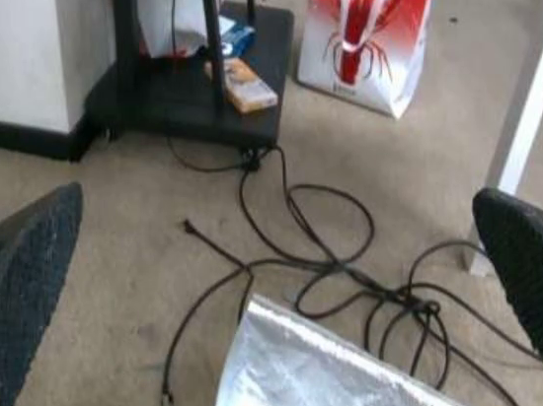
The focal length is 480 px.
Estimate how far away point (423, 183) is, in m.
1.05
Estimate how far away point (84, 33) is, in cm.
99.5
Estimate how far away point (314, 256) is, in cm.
85.2
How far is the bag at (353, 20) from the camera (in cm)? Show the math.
Physical span ≈ 29.7 cm
Edge pixels: (307, 14), (426, 30)
Apparent span = √((426 − 307)² + (30 − 14)²) = 120 px
Distance from the camera = focal length × physical span ÷ apparent span = 480 × 29.7 ÷ 120 = 118.8 cm
